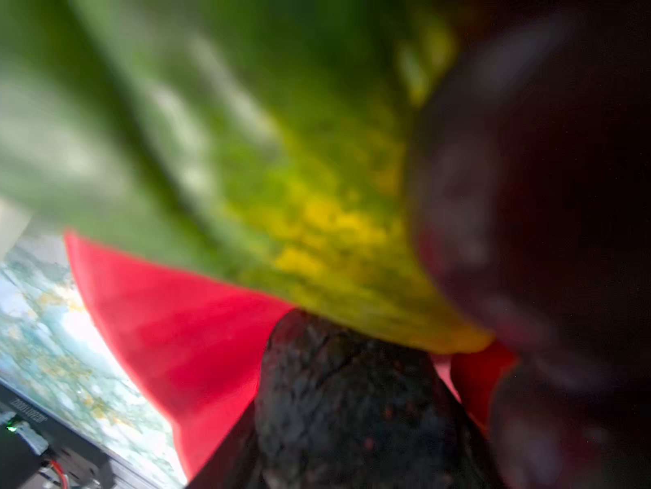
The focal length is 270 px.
I want the one farther from the camera, the surface at (219, 437) or the surface at (130, 437).
Answer: surface at (130, 437)
How far from the camera would you say the surface at (264, 403) is, in millimetres? Digits only.
Answer: 64
For the surface at (398, 396) and the surface at (164, 404), whose distance to the camera is larger?
Answer: surface at (164, 404)
Give an estimate of the distance between the surface at (38, 467) and the surface at (264, 403). (in millimetres) Digits only.
Answer: 406
please estimate depth for the surface at (90, 296)
(in millimetres) Digits only.
Answer: 82
